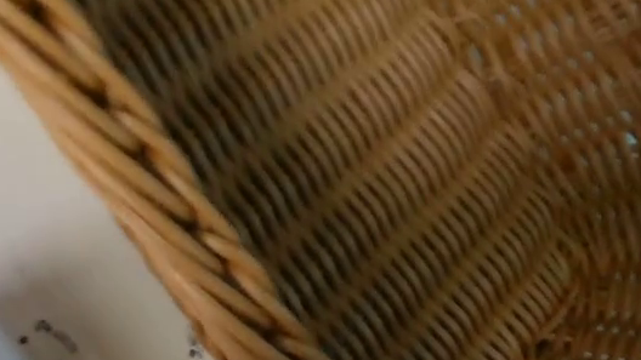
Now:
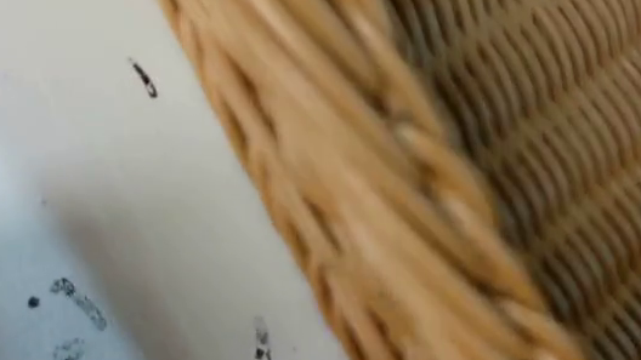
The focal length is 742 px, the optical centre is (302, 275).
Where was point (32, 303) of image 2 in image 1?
[22, 341]
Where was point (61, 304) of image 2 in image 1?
[43, 339]
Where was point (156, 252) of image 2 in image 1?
[107, 291]
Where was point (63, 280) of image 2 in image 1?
[42, 321]
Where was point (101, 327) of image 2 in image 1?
[74, 351]
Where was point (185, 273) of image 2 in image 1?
[130, 303]
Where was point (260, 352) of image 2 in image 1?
[193, 351]
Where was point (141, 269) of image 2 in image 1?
[98, 305]
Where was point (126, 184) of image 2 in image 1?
[79, 245]
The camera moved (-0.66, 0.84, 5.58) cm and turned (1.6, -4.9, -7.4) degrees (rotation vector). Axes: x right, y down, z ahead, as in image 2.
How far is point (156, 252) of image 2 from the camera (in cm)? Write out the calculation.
In image 1: (107, 291)
Lens distortion: small
With the camera's turn undone = (107, 291) rotated by (-1.6, 4.9, 7.4) degrees = (172, 290)
Disparity in y = 290 - 252 = 38 px
Pixels from centre = 290 - 275 = 15 px
Depth = (focal length * move down - pixels from centre * move ahead) / disparity = (742 * 0.84 - 15 * 5.58) / 38 = (623.28 - 83.7) / 38 = 539.58 / 38 = 14.2 cm
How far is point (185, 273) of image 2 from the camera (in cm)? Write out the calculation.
In image 1: (130, 303)
Lens distortion: small
With the camera's turn undone = (130, 303) rotated by (-1.6, 4.9, 7.4) degrees = (192, 305)
Disparity in y = 305 - 273 = 32 px
Pixels from centre = 305 - 275 = 30 px
Depth = (focal length * move down - pixels from centre * move ahead) / disparity = (742 * 0.84 - 30 * 5.58) / 32 = (623.28 - 167.4) / 32 = 455.88 / 32 = 14.2 cm
